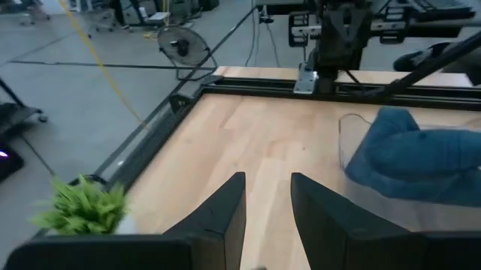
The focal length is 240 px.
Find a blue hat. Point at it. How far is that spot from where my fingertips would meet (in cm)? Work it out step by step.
Where the fingertips would meet: at (264, 179), depth ≈ 11.0 cm
Blue hat: at (421, 156), depth ≈ 32.1 cm
Forward = object depth − fingertip depth = 32.1 − 11.0 = 21.1 cm
Right of the fingertips ≈ 22.9 cm
Down from the fingertips ≈ 0.6 cm
Straight-line distance = √(forward² + right² + down²) = √(21.1² + 22.9² + 0.6²) = 31.1 cm
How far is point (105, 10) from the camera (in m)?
4.64
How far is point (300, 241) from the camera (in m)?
0.39
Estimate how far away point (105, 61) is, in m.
3.48
